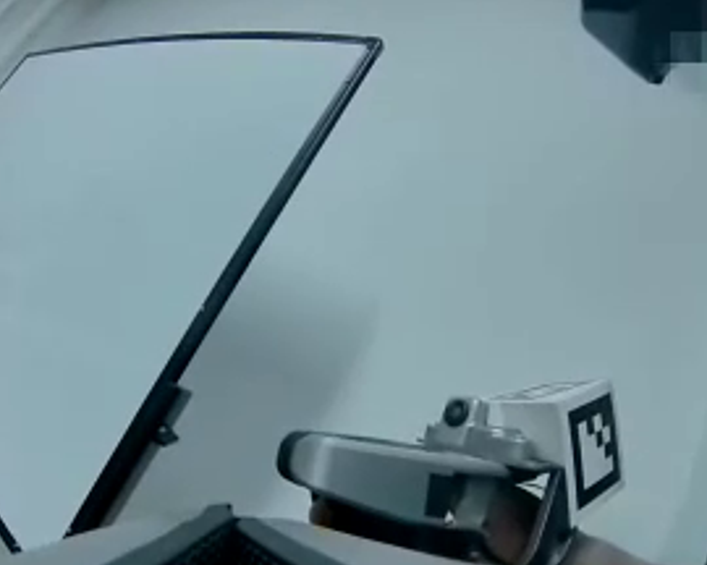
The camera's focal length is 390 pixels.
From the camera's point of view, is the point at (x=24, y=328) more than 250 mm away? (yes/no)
yes
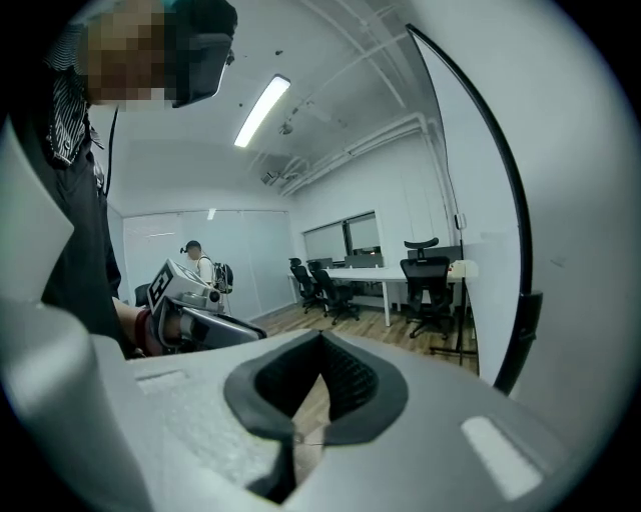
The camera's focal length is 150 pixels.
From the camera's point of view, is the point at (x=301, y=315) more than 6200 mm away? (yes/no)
no
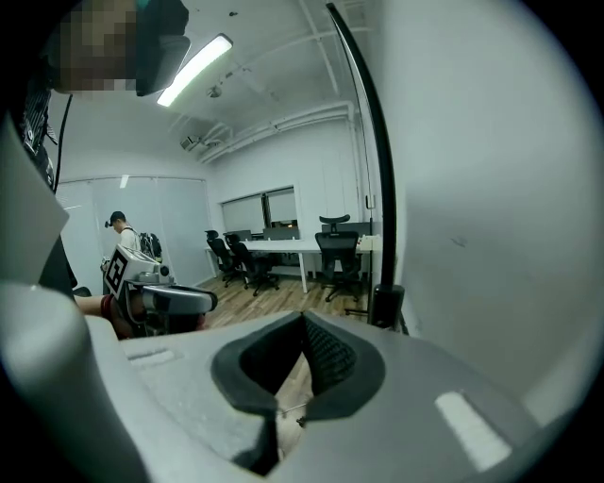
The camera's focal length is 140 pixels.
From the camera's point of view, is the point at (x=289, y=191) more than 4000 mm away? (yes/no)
no
